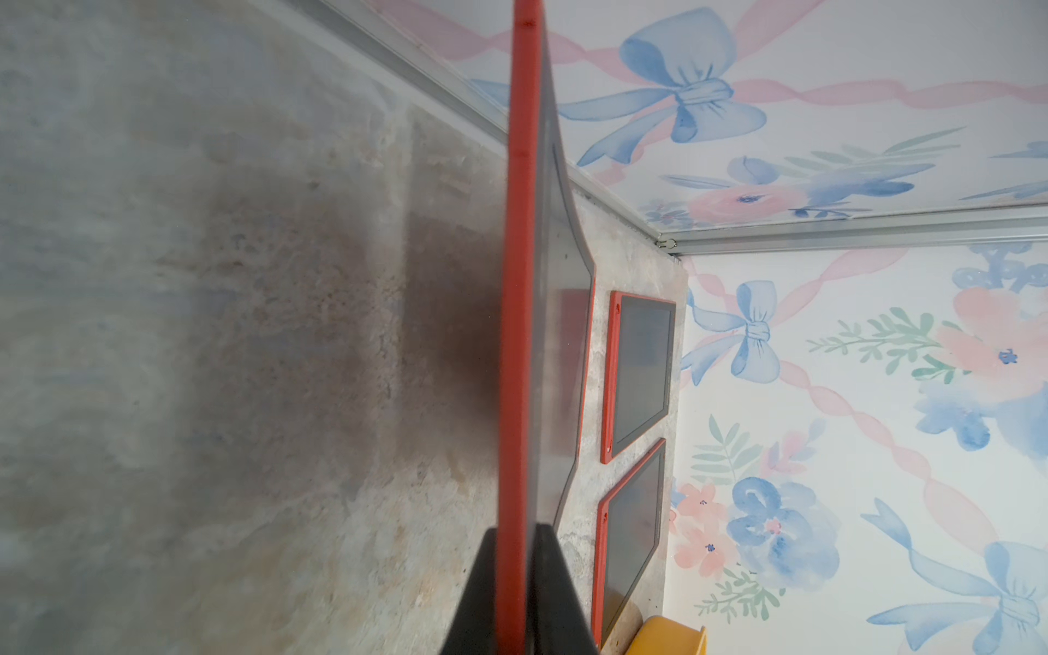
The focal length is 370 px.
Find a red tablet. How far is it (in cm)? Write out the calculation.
Pixel: (642, 319)
Edge pixels: (633, 440), (643, 296)
Size in the image = √((643 − 633)² + (440 − 296)²) = 144 px
Physical size ≈ 14.2 cm
Distance from the camera = focal length × physical size / size in the image = 370 × 14.2 / 144 = 36.5 cm
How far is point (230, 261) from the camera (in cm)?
9.8
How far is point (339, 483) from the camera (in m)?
0.13
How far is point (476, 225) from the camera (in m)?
0.17
